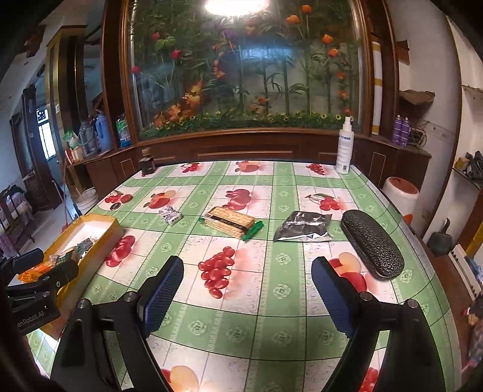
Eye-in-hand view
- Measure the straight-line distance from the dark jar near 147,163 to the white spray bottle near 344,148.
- roughly 648 millimeters
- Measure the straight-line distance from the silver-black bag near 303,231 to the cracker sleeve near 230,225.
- roughly 122 millimeters
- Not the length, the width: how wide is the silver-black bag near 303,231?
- Around 81 millimeters, I'd say.
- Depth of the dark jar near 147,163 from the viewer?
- 588 millimeters or so.
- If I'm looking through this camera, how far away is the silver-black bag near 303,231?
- It's roughly 291 millimeters from the lens.
